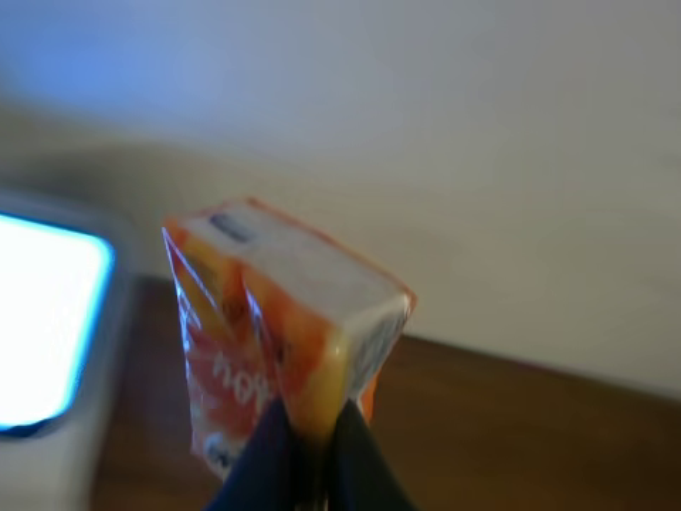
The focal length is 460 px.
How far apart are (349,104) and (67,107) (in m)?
0.119

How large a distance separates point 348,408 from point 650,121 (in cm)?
16.8

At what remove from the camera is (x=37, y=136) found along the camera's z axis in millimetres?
199

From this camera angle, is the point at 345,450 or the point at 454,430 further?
the point at 454,430

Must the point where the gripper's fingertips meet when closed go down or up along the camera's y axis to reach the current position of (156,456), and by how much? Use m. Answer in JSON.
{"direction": "down", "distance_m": 0.070}

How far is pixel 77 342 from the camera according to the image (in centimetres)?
17.7

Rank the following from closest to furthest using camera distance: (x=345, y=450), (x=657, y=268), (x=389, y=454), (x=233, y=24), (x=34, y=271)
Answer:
(x=345, y=450)
(x=233, y=24)
(x=34, y=271)
(x=657, y=268)
(x=389, y=454)

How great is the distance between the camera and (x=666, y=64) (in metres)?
0.161

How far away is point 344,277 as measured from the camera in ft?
0.313

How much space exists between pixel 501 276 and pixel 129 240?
213 mm

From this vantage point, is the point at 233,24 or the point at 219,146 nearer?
the point at 233,24

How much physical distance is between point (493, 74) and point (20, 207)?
19.6 cm

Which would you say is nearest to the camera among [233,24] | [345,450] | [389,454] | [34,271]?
[345,450]

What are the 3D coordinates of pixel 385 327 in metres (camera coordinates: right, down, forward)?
(0.009, 0.014, 0.094)

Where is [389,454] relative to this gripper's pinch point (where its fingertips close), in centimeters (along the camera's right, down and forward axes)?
(3.6, 8.5, 18.3)

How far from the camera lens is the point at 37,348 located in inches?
6.81

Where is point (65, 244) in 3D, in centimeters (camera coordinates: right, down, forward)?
(-11.6, -0.4, 18.5)

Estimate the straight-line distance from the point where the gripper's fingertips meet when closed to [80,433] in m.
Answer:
0.128

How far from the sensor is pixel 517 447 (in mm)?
312

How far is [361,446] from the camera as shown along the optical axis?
72 millimetres

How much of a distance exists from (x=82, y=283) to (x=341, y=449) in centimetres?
15.6

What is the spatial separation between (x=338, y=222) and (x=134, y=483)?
16.6cm

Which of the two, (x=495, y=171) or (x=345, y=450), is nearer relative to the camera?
(x=345, y=450)

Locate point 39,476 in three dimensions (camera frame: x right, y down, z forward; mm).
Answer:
(-112, 82, 163)

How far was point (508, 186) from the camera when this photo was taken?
0.211 meters

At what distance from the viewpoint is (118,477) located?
0.221 metres

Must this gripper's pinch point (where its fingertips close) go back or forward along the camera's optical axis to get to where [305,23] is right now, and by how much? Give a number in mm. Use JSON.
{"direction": "forward", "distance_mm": 60}
